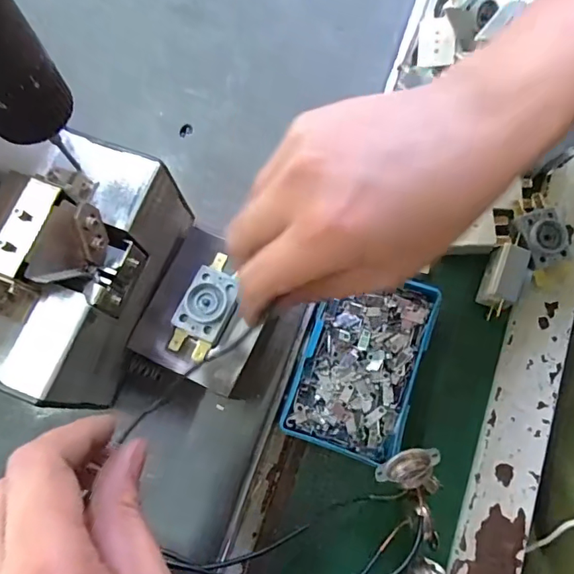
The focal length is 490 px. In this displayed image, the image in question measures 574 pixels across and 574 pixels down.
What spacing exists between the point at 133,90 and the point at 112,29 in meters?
0.06

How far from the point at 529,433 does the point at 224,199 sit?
0.803 ft

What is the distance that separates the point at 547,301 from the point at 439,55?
195mm

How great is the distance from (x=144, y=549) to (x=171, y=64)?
307 millimetres

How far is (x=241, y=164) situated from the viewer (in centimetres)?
33.0

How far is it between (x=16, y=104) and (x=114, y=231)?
0.07 meters

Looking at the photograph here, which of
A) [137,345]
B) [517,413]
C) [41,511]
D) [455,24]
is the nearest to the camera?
[41,511]

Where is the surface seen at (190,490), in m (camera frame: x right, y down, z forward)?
(-0.055, 0.116, 0.281)

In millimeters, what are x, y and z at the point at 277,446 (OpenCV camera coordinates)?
(-6, 100, 308)

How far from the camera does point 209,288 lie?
270 millimetres

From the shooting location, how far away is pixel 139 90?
0.34 meters

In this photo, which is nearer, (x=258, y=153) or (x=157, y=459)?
(x=157, y=459)

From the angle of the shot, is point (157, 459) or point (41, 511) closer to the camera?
point (41, 511)

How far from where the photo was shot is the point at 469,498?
299 mm

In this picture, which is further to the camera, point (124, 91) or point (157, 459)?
point (124, 91)

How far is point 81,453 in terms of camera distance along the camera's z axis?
17.0 cm

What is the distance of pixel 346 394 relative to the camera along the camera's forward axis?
30.9 centimetres

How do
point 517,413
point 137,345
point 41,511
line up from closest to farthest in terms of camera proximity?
point 41,511, point 137,345, point 517,413

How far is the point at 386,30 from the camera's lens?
346 millimetres

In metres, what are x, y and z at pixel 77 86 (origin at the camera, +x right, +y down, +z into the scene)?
(-0.146, -0.140, 0.340)

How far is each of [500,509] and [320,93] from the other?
0.958 feet

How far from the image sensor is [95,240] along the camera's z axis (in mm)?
227

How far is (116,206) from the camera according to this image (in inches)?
10.62
